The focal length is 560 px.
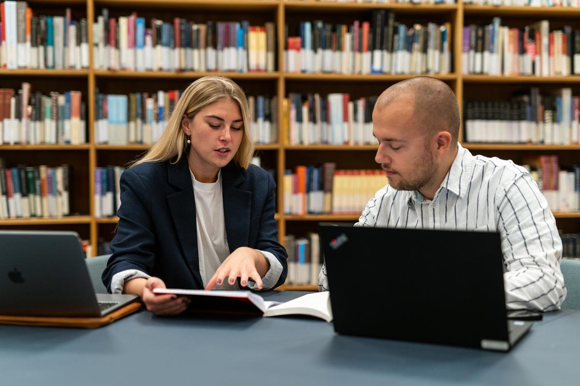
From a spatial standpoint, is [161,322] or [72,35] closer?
[161,322]

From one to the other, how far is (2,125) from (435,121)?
2.58 metres

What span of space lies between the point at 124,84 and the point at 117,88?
0.05 m

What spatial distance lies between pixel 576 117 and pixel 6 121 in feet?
11.0

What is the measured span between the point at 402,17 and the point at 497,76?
27.9 inches

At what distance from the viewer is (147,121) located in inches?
128

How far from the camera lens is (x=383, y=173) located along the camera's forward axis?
3348 mm

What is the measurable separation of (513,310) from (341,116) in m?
2.22

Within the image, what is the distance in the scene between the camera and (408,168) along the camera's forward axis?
1.51 m

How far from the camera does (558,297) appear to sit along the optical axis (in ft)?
4.25

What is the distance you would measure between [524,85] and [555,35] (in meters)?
0.39

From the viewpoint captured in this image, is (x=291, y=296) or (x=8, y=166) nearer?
(x=291, y=296)

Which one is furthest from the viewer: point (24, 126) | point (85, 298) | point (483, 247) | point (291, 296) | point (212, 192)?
point (24, 126)

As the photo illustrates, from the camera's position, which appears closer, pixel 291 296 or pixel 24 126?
pixel 291 296

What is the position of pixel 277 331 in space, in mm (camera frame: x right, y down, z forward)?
(-27, 288, 1160)

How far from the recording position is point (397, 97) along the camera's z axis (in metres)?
1.51

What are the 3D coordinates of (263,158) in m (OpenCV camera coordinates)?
(-0.17, -0.22, 3.61)

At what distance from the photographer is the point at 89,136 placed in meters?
3.21

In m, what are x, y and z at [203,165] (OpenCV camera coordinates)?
(-0.30, -0.09, 1.93)

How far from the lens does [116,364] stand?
3.18ft

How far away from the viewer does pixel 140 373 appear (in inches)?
36.4

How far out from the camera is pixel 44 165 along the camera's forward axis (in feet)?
11.0

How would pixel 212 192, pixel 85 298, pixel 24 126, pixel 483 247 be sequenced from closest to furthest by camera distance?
1. pixel 483 247
2. pixel 85 298
3. pixel 212 192
4. pixel 24 126
